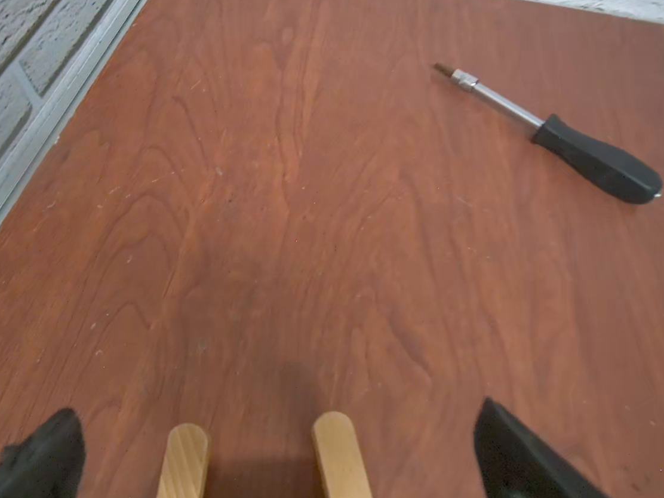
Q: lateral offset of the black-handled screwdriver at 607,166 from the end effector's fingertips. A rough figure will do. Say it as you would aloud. twenty-four centimetres to the right
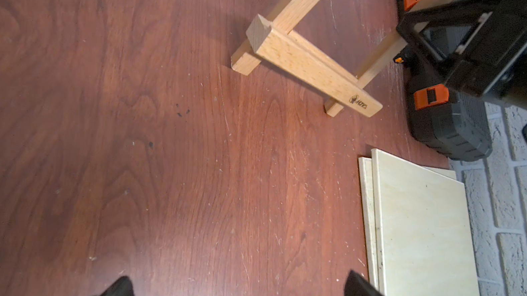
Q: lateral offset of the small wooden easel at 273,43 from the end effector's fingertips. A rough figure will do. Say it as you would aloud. three centimetres to the right
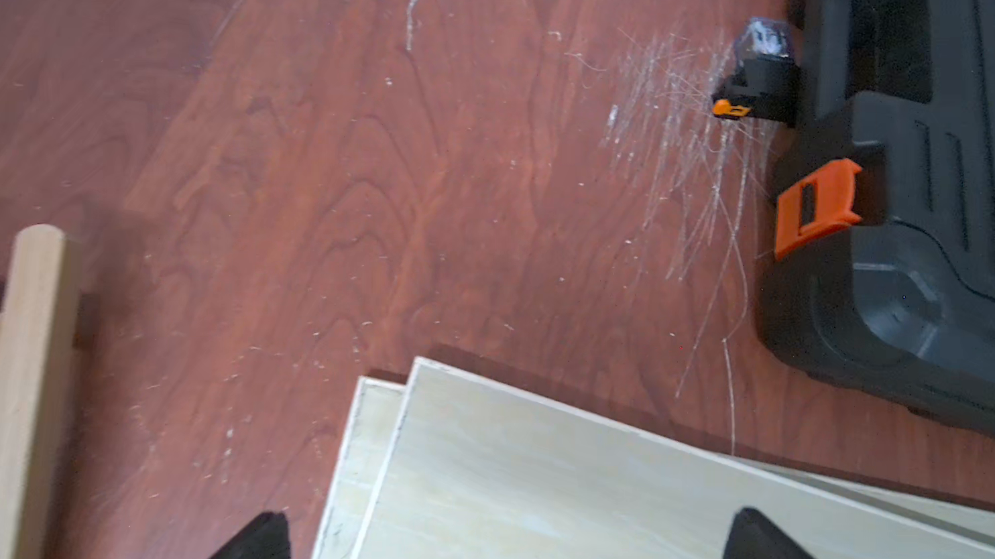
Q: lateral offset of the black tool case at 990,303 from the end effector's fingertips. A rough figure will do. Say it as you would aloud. twenty-one centimetres to the right
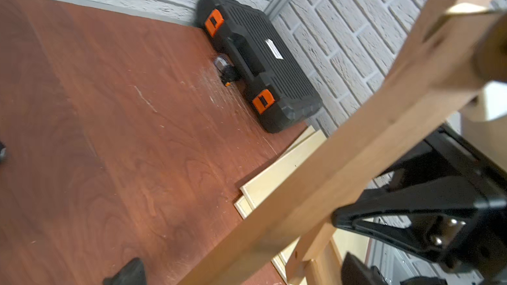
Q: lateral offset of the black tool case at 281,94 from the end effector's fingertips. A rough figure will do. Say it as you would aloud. eight centimetres to the right
